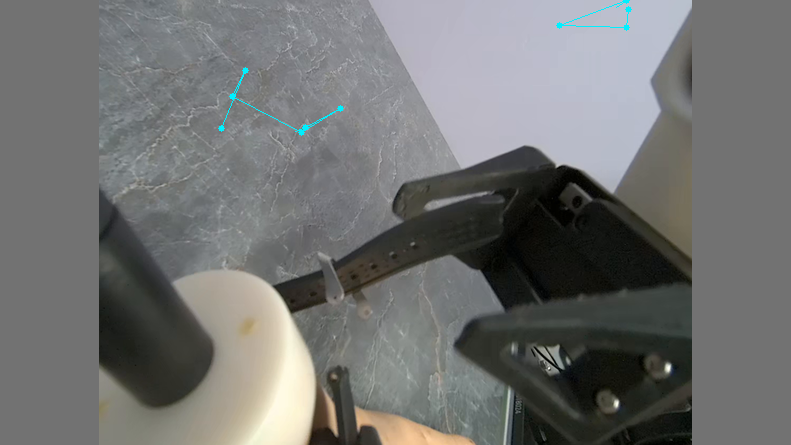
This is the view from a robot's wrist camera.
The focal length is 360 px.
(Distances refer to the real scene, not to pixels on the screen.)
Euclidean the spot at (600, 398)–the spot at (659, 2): 56.0 centimeters
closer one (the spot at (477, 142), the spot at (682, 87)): the spot at (682, 87)
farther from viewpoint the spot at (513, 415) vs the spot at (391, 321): the spot at (513, 415)
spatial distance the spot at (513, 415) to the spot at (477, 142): 39.5 centimeters
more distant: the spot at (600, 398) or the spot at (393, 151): the spot at (393, 151)
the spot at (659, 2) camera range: 51.7 centimeters
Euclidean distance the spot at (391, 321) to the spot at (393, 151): 19.0 centimeters
